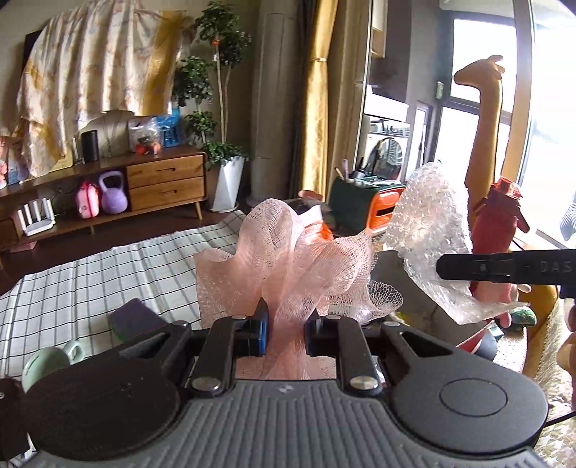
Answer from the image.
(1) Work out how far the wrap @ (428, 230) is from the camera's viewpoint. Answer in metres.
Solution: roughly 0.19 metres
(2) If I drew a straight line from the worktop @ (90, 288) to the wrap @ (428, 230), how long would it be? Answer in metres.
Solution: roughly 0.56 metres
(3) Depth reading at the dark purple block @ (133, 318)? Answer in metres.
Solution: roughly 0.35 metres
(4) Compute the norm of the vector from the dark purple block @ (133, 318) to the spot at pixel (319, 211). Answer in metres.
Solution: roughly 0.42 metres
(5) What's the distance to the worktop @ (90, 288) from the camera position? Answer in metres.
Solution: roughly 0.43 metres
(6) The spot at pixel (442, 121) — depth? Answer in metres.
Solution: roughly 2.38 metres
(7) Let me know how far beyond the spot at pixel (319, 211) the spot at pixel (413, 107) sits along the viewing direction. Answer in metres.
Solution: roughly 1.51 metres
